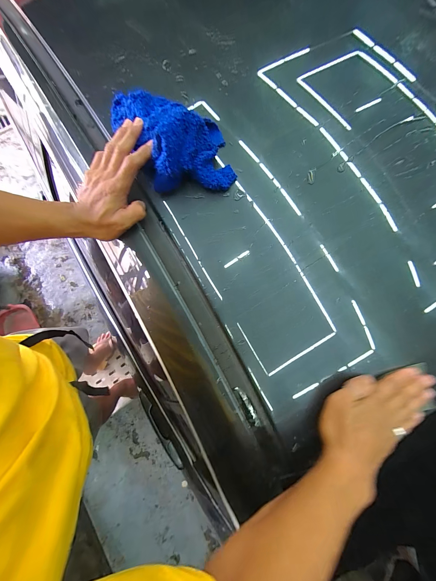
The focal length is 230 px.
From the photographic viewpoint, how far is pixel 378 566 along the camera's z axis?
2.705 ft

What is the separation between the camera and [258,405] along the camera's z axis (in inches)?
13.02

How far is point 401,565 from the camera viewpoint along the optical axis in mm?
1013

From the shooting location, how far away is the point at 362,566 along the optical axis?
834 mm

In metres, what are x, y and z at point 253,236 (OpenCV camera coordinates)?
(0.160, -0.247, 1.025)

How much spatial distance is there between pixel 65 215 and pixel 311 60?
167.2 centimetres

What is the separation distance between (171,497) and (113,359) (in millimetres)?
1012

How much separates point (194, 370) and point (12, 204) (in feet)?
1.326

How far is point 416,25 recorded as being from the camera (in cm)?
41.3

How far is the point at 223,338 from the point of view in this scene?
33.7 centimetres

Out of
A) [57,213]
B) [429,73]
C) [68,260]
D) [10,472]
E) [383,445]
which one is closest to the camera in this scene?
[10,472]

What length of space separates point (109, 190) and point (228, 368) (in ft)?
1.019

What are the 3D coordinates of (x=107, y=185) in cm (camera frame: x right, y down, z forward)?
(-16.0, -15.2, 32.7)

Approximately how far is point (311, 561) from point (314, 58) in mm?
1901

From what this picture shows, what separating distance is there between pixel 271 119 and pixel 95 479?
234.8 centimetres

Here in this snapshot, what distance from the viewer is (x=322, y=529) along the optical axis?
23.1 centimetres

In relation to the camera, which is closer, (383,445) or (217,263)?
(383,445)

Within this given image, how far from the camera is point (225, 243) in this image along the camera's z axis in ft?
3.460

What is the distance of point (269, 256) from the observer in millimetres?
1066

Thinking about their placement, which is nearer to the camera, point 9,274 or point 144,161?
point 144,161

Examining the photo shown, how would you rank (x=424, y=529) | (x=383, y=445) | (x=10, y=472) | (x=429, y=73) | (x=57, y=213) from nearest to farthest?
(x=10, y=472), (x=383, y=445), (x=57, y=213), (x=429, y=73), (x=424, y=529)

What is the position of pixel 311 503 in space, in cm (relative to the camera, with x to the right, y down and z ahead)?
(10.4, 23.6, 25.0)

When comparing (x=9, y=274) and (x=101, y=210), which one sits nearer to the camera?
(x=101, y=210)
